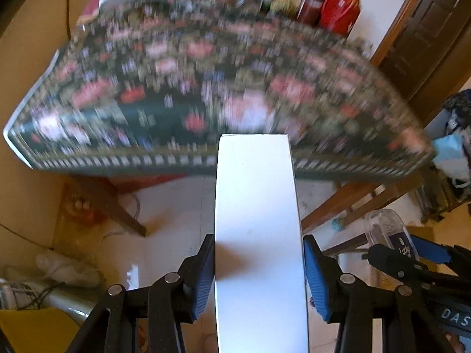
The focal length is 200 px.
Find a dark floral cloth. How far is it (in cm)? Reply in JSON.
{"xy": [144, 92], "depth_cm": 17.2}
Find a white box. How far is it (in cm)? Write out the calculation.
Location: (259, 255)
Edges: (215, 256), (303, 251)
Span in the image = sqrt((303 - 215)^2 + (256 - 251)^2) = 88 px
Actual span ≈ 4.7 cm
Depth = focal length * actual span / span in the image = 200 * 4.7 / 88 = 10.7 cm
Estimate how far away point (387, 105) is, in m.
0.27
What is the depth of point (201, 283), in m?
0.08
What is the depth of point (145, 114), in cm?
17.2
